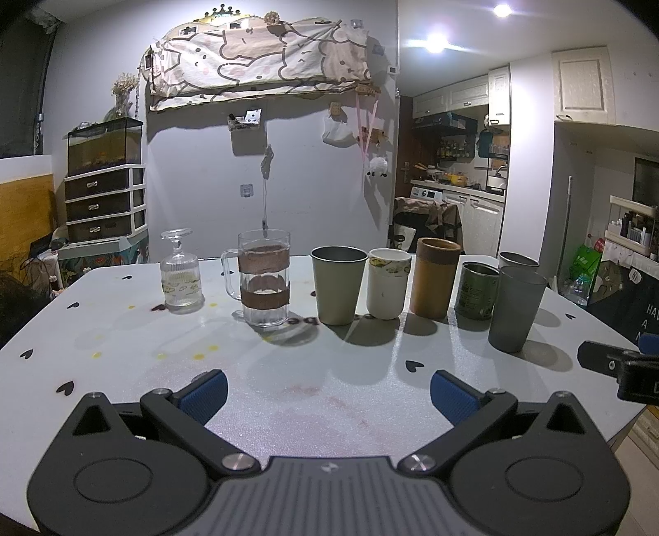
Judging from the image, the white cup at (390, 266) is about 11 centimetres long.
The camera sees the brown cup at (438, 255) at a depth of 44 centimetres.
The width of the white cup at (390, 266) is 6 centimetres.
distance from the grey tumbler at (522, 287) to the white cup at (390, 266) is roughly 19 centimetres
